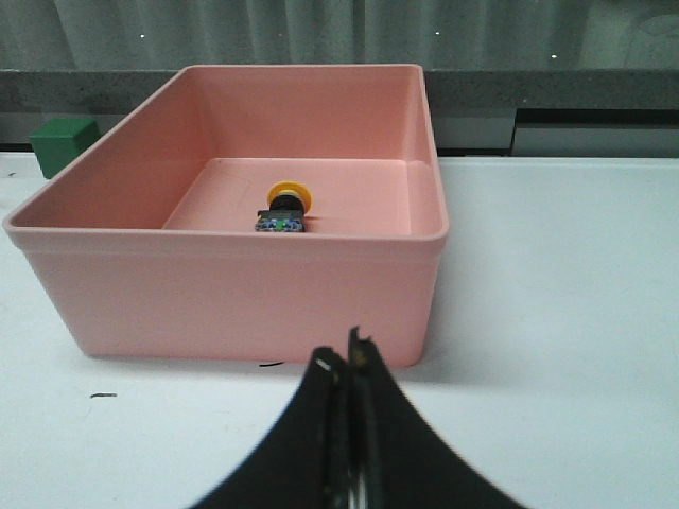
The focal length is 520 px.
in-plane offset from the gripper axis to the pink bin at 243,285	Left 5.5 cm / down 5.3 cm.
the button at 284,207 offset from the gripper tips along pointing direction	31.5 cm.
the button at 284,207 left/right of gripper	Left.
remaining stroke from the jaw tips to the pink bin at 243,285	16.4 cm.
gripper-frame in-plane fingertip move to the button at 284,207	Left 4.8 cm / down 5.3 cm.
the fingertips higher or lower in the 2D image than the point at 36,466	Higher.
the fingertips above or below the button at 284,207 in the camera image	Below.
